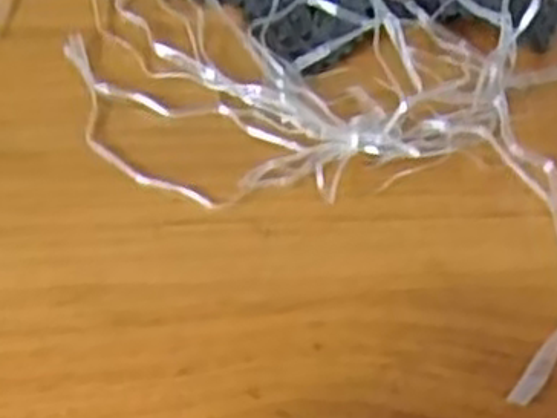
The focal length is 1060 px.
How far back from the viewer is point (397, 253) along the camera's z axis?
19.91 inches

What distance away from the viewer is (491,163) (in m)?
0.53

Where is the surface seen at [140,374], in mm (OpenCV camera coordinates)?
(-61, 73, 465)

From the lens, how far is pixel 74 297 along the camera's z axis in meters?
0.49

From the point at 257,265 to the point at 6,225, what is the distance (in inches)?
4.89

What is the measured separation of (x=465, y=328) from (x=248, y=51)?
19.1 cm

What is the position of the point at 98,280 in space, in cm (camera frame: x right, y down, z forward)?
(-8.4, 3.4, 49.8)

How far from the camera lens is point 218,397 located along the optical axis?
457 mm

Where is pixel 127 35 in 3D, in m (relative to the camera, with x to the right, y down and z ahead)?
(-0.081, -0.094, 0.580)

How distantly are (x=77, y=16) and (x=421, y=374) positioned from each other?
27.9 centimetres

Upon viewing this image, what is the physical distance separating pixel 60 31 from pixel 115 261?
0.15 m

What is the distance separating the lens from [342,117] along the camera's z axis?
537 millimetres

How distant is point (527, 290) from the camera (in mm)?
491

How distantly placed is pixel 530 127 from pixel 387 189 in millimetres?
87

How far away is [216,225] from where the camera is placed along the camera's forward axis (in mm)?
514

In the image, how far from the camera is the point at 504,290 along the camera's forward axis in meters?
0.49

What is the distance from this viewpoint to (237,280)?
1.626 feet
